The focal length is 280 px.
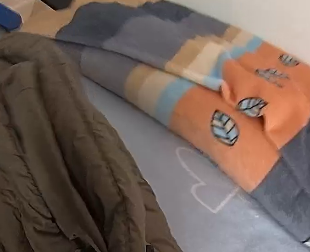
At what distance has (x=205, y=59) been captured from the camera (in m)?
0.452

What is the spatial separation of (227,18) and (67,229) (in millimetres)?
857

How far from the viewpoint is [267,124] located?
398 millimetres

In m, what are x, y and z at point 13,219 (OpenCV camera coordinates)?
(-0.127, 0.081, 0.220)

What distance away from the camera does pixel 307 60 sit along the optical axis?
72.4 centimetres

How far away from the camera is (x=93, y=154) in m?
0.120

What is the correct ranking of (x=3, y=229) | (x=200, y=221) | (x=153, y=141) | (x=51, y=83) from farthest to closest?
(x=153, y=141) > (x=200, y=221) > (x=3, y=229) > (x=51, y=83)

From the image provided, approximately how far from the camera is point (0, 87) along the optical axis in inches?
5.14

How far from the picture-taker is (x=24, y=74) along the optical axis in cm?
13.2

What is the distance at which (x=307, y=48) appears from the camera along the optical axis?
27.89 inches

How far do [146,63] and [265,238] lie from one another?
1.099 ft

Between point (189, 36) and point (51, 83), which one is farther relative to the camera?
point (189, 36)

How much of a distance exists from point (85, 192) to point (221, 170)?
1.144 ft

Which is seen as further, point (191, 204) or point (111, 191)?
point (191, 204)

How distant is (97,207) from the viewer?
11.2 centimetres

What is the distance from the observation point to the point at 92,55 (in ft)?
1.703

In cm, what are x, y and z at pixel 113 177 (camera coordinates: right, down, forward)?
(-1.7, 2.1, 11.5)

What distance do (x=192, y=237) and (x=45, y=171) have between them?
0.277 meters

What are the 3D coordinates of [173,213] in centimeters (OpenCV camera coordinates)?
(2.6, 11.4, 36.1)

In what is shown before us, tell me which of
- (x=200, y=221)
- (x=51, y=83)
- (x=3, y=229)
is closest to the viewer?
(x=51, y=83)

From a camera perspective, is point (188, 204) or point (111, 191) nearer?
point (111, 191)

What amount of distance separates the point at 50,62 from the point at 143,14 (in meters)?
0.396

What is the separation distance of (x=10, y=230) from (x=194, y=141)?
30.4 centimetres
